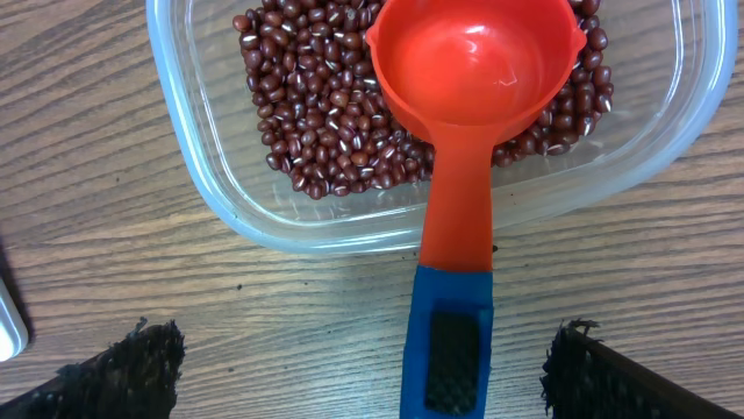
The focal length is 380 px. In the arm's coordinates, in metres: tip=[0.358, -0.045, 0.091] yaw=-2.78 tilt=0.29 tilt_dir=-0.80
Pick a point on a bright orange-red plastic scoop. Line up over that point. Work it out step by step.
Bright orange-red plastic scoop: at (473, 57)
Where the gripper would land: (392, 247)
Gap right in the image ≈ 0.031 m
Gap up in the image ≈ 0.081 m
Image right, in the arm's axes = (cos(yaw), sin(yaw)) = (cos(-2.78), sin(-2.78)) = (-0.935, -0.354)
Image up, in the arm's axes = (-sin(yaw), cos(yaw)) = (0.354, -0.935)
Move = gap right × image right + gap up × image up = 0.031 × (-0.935, -0.354) + 0.081 × (0.354, -0.935) = (0.000, -0.087) m
Target = tip + move = (0.358, -0.045) + (0.000, -0.087) = (0.358, -0.132) m
Distance to move = √(0.000² + (-0.087)²) = 0.087 m
Lined up already (within 0.02 m)? 0.087 ≥ 0.02, so no
